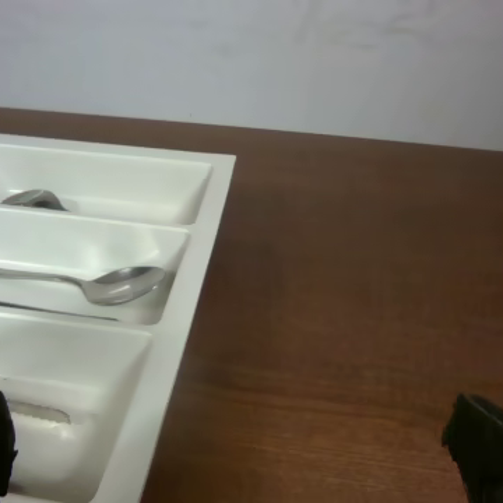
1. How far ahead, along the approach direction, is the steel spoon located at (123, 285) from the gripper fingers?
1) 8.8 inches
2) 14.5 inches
1) 8.8 inches
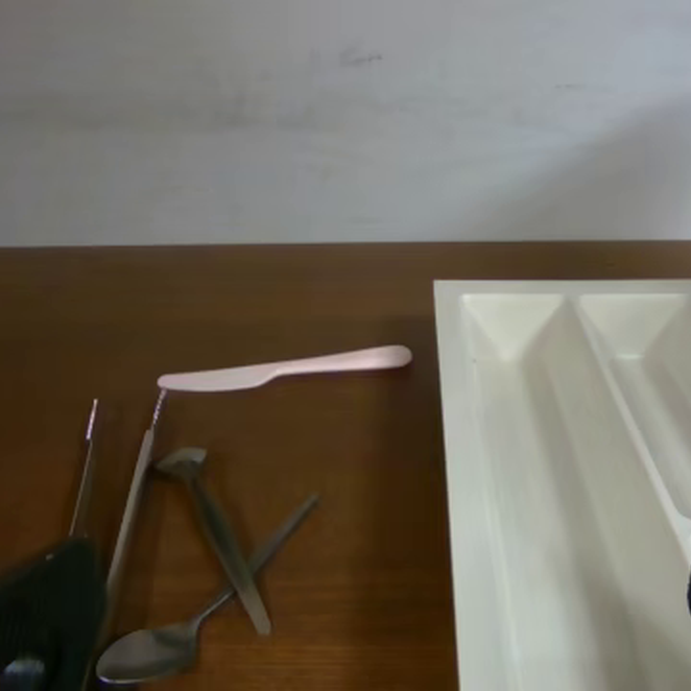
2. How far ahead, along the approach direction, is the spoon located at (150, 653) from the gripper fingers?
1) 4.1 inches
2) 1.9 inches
1) 4.1 inches
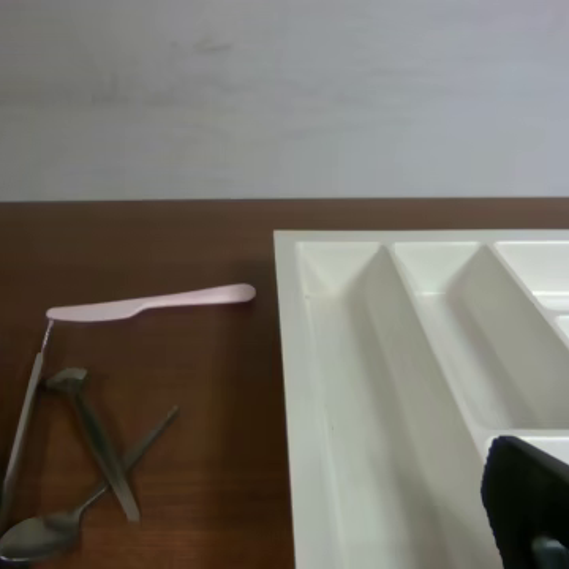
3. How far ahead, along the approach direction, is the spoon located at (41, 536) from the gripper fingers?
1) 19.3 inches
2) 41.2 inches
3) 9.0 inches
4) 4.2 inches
4) 4.2 inches
